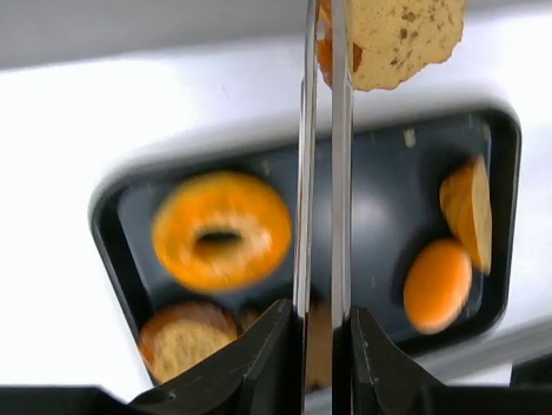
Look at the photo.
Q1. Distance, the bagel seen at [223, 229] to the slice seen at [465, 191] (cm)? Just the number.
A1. 19.3

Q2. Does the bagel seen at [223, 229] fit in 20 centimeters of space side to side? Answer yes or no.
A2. yes

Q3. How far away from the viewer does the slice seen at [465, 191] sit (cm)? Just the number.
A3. 37.4

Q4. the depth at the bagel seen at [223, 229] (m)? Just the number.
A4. 0.331

